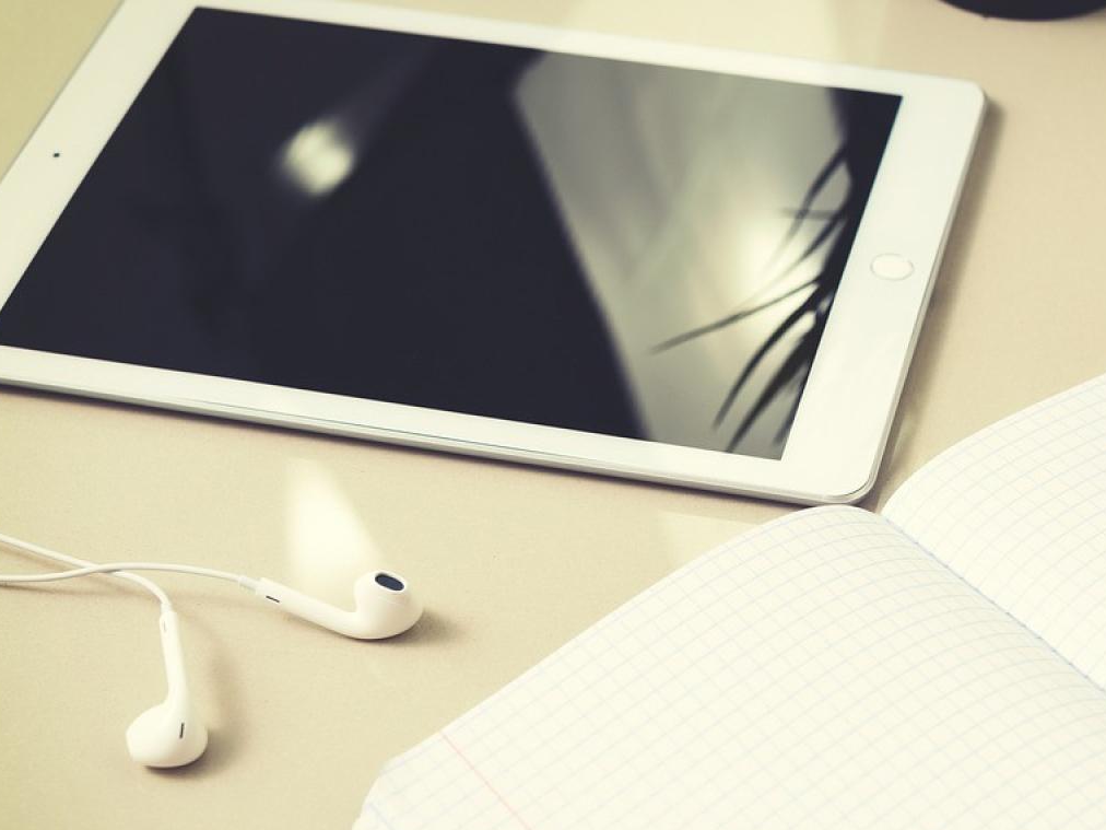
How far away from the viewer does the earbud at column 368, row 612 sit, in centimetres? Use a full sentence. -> In this image, the depth of the earbud at column 368, row 612 is roughly 46.9 cm.
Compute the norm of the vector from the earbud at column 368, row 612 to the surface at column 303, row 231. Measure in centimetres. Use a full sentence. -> Measured point to point, the earbud at column 368, row 612 and the surface at column 303, row 231 are 11.2 cm apart.
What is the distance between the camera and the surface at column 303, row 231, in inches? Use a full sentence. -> From the viewpoint of this photo, the surface at column 303, row 231 is 21.1 in away.
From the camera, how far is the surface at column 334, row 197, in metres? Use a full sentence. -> Looking through the camera, the surface at column 334, row 197 is about 0.544 m away.
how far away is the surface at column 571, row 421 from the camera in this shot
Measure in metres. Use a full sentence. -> The camera is separated from the surface at column 571, row 421 by 0.501 m.
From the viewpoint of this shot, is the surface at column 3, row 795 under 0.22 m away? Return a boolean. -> False
